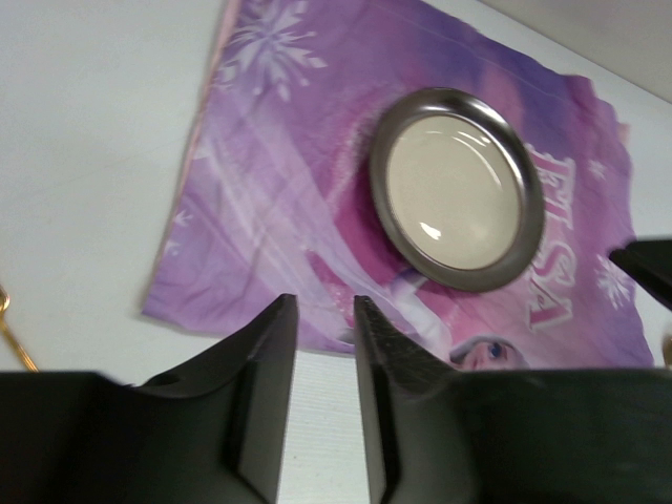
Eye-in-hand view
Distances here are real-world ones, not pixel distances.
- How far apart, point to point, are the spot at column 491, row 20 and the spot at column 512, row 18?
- around 4.2 cm
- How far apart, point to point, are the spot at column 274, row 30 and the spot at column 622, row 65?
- around 54.3 cm
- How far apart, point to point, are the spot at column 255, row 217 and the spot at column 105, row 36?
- around 19.9 cm
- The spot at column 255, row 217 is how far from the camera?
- around 35.5 cm
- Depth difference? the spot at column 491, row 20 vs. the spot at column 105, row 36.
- around 19.9 cm
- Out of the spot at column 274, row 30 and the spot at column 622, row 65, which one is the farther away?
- the spot at column 622, row 65
